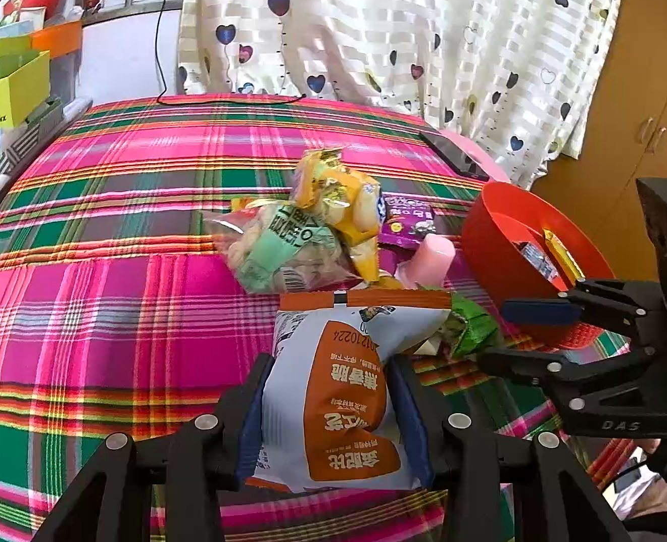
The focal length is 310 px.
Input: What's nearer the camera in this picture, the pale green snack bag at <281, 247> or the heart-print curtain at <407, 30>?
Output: The pale green snack bag
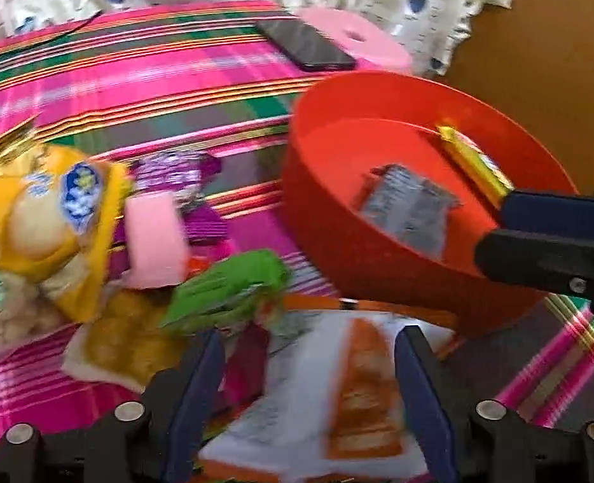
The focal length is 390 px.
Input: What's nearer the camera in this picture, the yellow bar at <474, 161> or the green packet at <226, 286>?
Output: The green packet
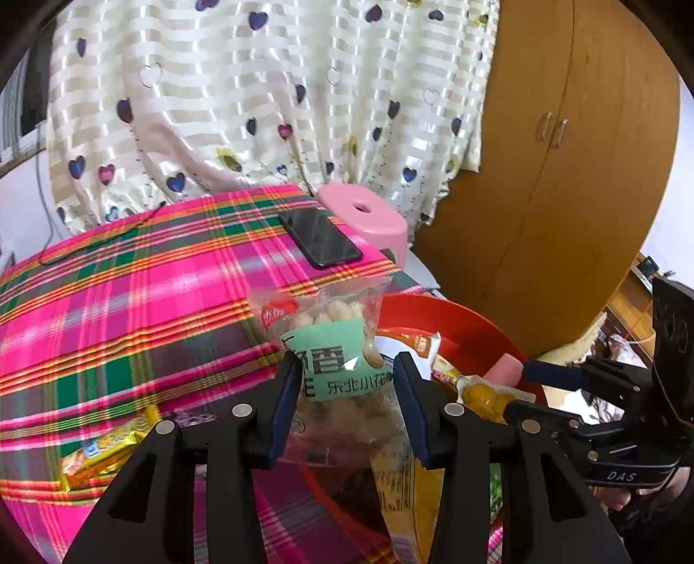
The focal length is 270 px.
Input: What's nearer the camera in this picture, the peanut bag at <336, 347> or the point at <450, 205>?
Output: The peanut bag at <336, 347>
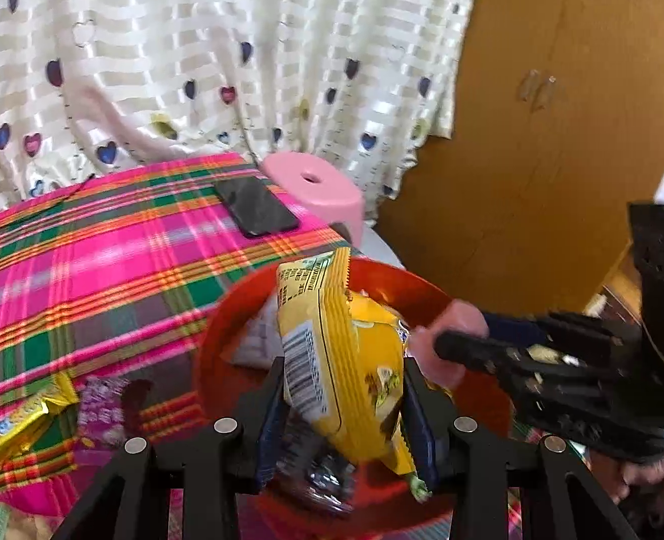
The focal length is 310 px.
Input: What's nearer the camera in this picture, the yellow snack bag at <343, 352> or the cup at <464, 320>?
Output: The yellow snack bag
